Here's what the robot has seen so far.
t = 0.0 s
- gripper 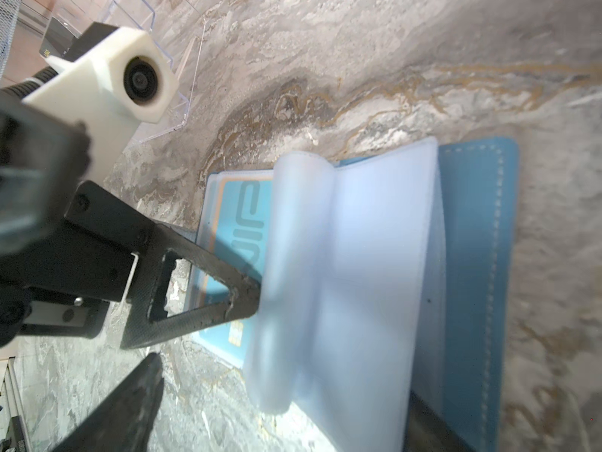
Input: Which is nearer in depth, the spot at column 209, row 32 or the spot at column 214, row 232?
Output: the spot at column 214, row 232
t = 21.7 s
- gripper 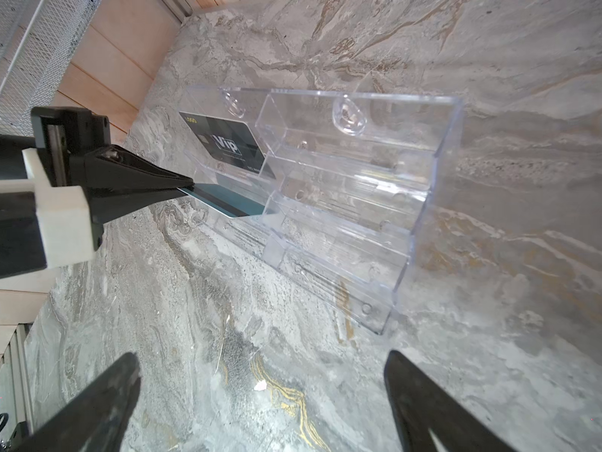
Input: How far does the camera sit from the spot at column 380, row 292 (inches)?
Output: approx. 7.6 in
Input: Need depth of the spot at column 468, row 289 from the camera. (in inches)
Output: approx. 6.8 in
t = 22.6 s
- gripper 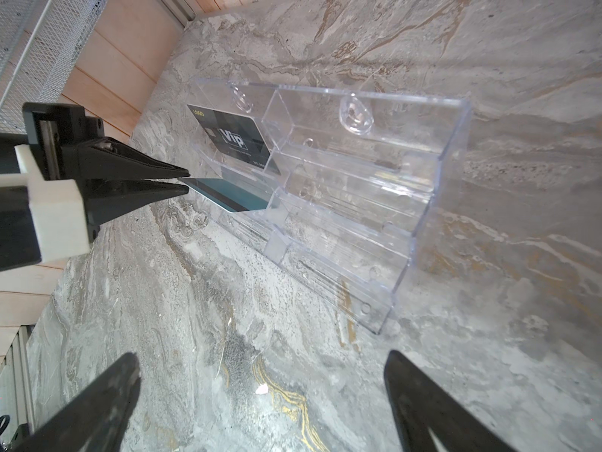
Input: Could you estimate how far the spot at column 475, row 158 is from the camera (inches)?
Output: approx. 7.6 in
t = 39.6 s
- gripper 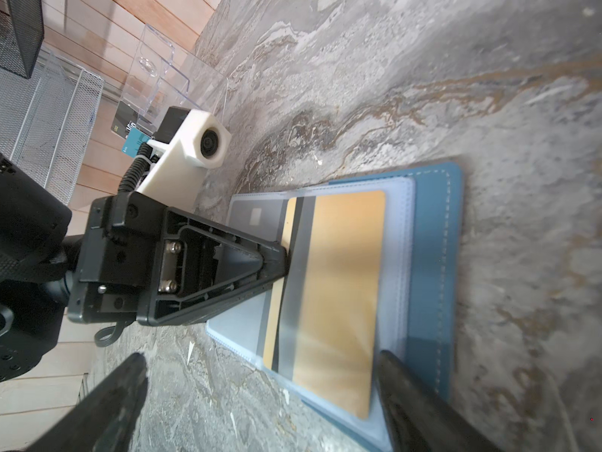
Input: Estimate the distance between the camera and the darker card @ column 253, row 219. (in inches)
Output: approx. 6.6 in
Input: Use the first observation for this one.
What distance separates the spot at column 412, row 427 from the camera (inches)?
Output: approx. 2.8 in
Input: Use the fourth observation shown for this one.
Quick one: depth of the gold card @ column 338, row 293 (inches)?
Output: approx. 4.5 in
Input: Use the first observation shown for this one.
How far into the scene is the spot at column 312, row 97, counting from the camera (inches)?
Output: approx. 5.7 in
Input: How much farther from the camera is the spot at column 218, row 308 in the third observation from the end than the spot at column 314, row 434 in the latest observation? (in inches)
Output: 5.0 in
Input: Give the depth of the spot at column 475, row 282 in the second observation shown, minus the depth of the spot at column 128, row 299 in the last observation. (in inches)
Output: 1.7 in
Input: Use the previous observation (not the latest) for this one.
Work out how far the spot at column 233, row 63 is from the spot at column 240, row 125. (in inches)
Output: approx. 9.7 in
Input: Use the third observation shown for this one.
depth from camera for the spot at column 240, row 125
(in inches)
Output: approx. 6.9 in
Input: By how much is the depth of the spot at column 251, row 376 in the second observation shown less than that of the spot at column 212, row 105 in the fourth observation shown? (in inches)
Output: 3.9 in
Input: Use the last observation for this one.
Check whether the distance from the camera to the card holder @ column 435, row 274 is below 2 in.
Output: no
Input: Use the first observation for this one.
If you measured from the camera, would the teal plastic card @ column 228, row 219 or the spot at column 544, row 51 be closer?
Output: the spot at column 544, row 51
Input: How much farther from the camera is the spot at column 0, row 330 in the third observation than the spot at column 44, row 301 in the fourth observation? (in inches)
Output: 11.3 in
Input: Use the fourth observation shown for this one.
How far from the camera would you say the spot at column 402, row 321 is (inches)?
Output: approx. 3.9 in
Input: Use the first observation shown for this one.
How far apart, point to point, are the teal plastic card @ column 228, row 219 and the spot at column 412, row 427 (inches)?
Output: approx. 4.3 in
